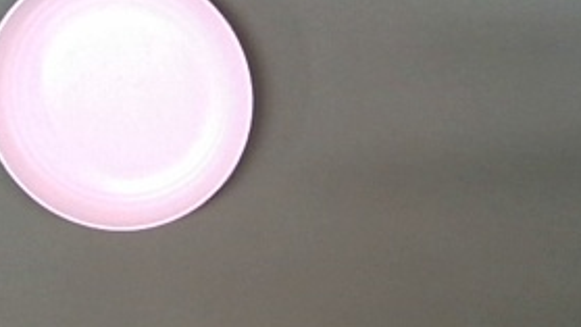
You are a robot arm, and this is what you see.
Could you tell me the width of the pink plate at pixel (119, 101)?
0.198 meters
How far does the camera sit from the pink plate at pixel (119, 101)?
0.605 meters
